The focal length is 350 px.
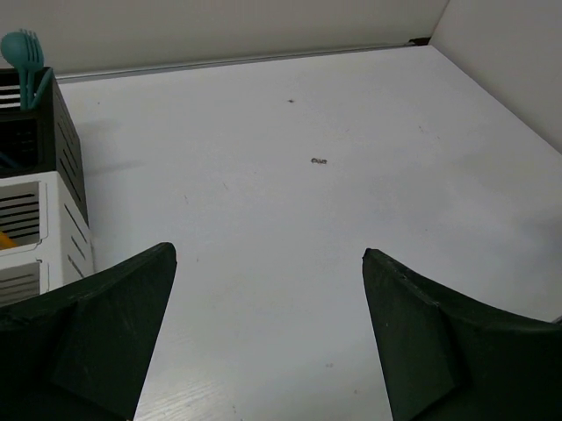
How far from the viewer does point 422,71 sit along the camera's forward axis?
863 mm

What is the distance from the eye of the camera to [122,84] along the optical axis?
64.3 centimetres

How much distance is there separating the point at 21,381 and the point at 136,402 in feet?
0.189

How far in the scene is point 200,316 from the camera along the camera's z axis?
41.6 centimetres

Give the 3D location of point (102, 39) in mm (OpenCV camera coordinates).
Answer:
(-336, -329, 641)

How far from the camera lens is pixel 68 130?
1.498 ft

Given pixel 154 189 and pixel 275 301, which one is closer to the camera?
pixel 275 301

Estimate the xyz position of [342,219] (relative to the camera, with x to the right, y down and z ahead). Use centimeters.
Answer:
(9.5, 0.9, 54.0)

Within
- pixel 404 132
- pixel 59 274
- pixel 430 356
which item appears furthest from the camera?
pixel 404 132

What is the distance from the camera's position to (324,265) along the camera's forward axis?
0.487m

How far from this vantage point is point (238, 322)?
16.50 inches

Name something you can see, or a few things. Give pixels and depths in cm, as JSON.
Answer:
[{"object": "white bin", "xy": [43, 228], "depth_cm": 30.8}, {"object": "teal utensil", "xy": [22, 48], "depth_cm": 41.0}, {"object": "black bin", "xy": [34, 123], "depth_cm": 38.6}]

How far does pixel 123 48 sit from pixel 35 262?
538 millimetres

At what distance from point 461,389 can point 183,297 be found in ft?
1.300

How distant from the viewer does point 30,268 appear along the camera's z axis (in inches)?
11.53

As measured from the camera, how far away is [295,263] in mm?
480

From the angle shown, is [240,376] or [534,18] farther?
[534,18]

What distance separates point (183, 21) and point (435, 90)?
0.586 meters
